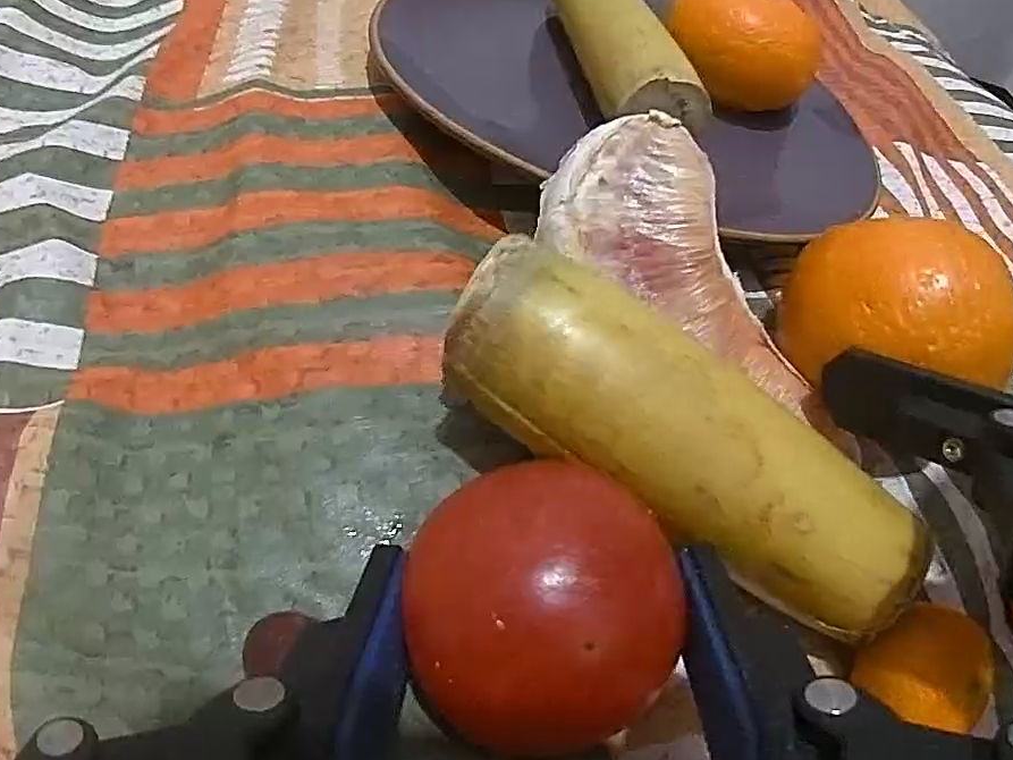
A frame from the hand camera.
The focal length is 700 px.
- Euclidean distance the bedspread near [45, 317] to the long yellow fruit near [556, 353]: 13.0 cm
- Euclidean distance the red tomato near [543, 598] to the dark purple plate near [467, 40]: 20.8 cm
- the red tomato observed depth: 9.5 cm
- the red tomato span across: 4.3 cm
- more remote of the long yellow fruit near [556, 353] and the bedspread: the bedspread
